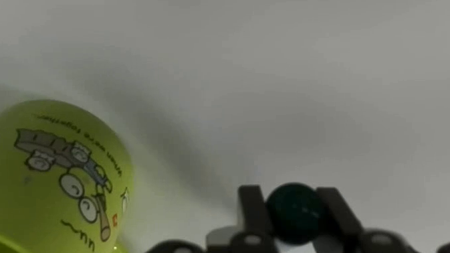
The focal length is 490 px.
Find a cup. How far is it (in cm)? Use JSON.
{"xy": [6, 203], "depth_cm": 17.8}
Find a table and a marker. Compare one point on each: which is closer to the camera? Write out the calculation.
Table: pixel (408, 52), depth ≈ 20.8 cm
Marker: pixel (295, 214), depth ≈ 15.7 cm
Comparison: 15.7 < 20.8
Answer: marker
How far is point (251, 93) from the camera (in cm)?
22.6
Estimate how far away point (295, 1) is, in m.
0.20
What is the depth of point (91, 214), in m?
0.20
